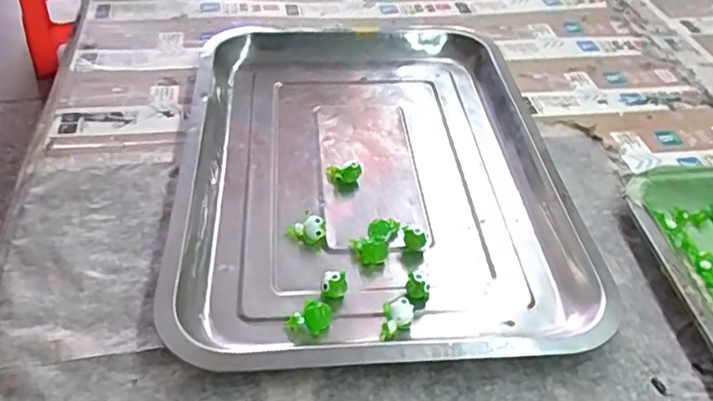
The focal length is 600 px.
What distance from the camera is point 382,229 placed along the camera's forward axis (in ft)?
1.261

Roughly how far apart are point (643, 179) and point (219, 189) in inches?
11.86

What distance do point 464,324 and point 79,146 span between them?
308 mm

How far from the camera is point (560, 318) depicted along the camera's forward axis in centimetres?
34.9

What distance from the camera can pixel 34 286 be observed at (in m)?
0.351

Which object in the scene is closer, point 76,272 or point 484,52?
point 76,272

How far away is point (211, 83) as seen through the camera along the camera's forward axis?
48.2 centimetres

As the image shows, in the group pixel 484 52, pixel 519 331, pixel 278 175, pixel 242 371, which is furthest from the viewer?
pixel 484 52

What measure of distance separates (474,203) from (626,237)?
107 mm

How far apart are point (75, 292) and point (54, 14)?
1.767 metres

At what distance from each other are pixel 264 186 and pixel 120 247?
4.09 inches

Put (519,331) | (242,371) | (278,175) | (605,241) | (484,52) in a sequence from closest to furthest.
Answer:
(242,371) < (519,331) < (605,241) < (278,175) < (484,52)

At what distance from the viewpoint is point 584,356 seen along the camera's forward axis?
1.114ft

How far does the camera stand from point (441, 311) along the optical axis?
1.178 feet

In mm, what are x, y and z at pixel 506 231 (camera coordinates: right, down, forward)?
(101, 21, 403)

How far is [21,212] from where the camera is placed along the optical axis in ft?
1.311

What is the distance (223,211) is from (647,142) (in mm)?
350

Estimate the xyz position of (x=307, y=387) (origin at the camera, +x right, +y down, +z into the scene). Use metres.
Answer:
(-0.026, 0.100, 0.319)

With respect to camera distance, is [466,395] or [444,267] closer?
[466,395]

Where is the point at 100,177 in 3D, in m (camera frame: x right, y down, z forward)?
(-0.180, -0.016, 0.419)

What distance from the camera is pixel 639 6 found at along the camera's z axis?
0.676 m

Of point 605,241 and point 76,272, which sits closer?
point 76,272

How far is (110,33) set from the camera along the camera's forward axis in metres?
0.590
